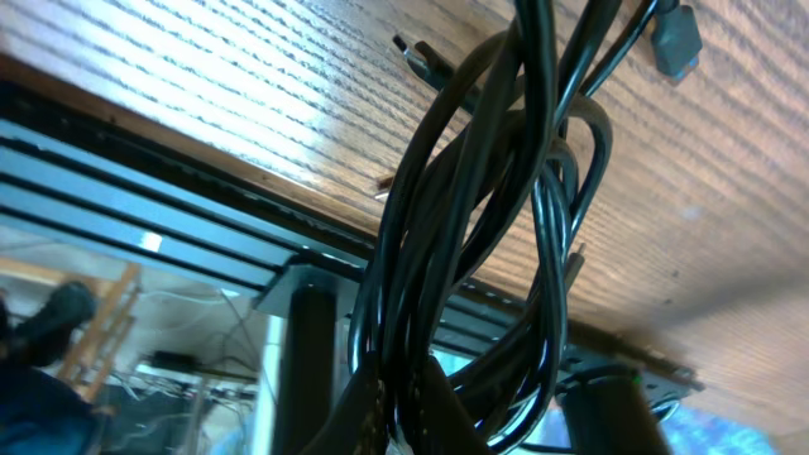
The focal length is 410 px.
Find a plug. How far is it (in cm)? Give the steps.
Location: (675, 37)
Edge pixels: (654, 47), (701, 37)
Size in pixels = √((701 - 654)² + (47 - 37)²) = 48 px
Physical size ≈ 1.7 cm
Distance from the camera = focal length · physical size / size in pixels = 410 · 1.7 / 48 = 14.5 cm
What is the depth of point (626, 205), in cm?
22.2
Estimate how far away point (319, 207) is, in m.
0.207
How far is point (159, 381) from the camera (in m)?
1.864
